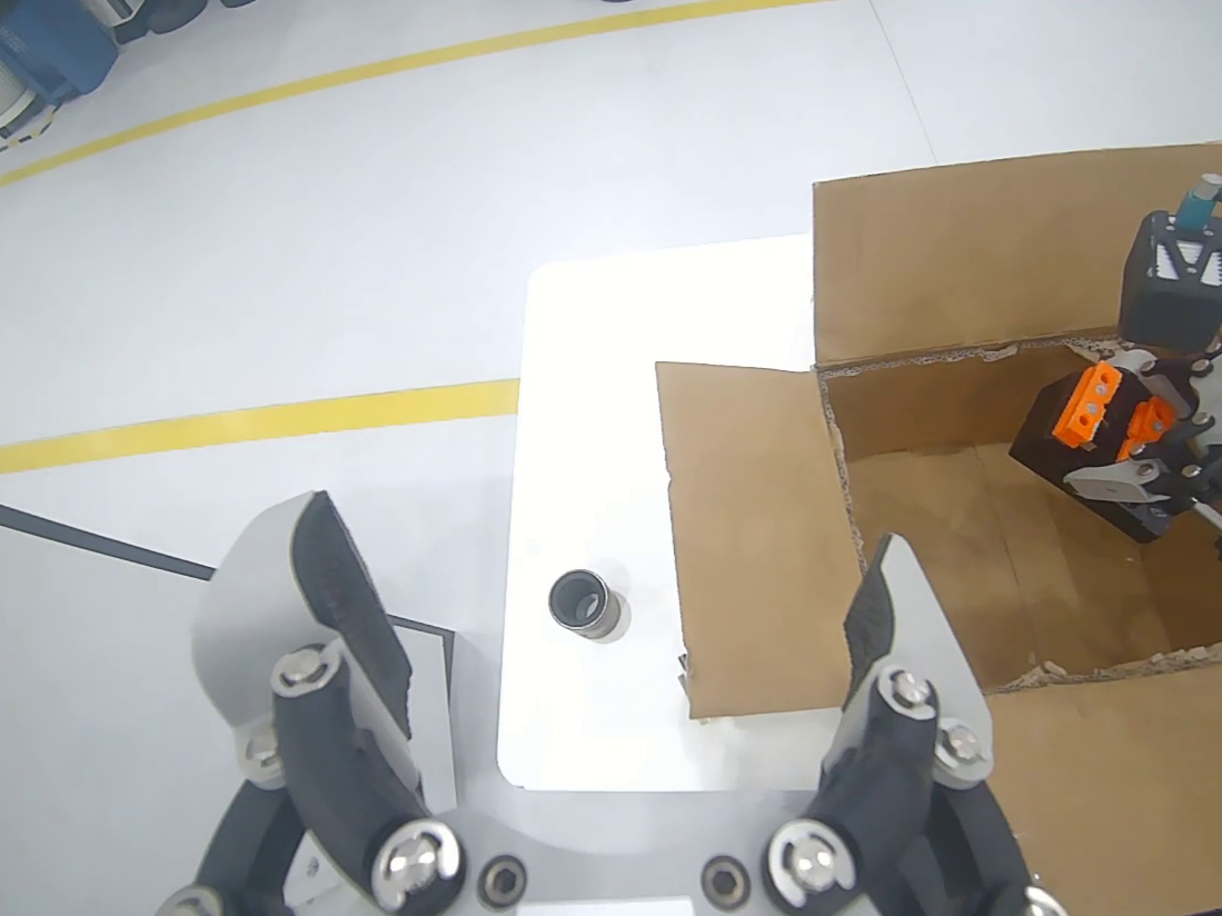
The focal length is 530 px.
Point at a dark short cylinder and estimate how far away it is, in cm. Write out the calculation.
Pixel: (586, 604)
Opposite edges: (563, 627), (605, 584)
Span in pixels = √((605 - 563)² + (627 - 584)²) = 60 px
True span ≈ 4.9 cm
Distance from the camera = focal length × true span / span in pixels = 530 × 4.9 / 60 = 43.3 cm
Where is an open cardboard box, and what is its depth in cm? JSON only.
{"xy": [734, 510], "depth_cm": 32.8}
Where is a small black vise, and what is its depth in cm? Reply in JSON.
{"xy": [1050, 450], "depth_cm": 32.3}
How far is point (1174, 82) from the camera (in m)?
1.42
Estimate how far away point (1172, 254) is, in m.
0.21
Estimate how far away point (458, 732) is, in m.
1.08
